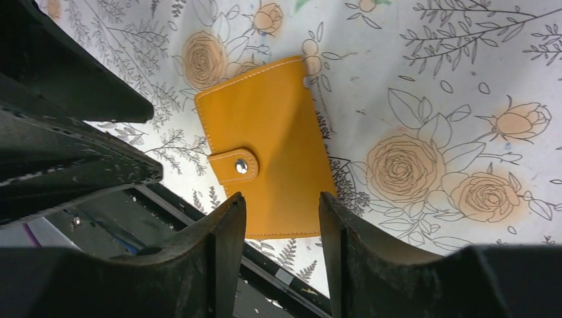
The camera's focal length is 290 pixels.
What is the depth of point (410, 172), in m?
0.156
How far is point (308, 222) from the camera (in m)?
0.175
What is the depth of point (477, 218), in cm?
14.7
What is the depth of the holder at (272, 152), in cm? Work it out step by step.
True size ~ 10.4 cm
Edges: (246, 72), (288, 237)
Apparent size = sqrt((288 - 246)**2 + (237 - 72)**2) = 170 px
Distance from the camera = focal length * true size / apparent size = 290 * 10.4 / 170 = 17.7 cm
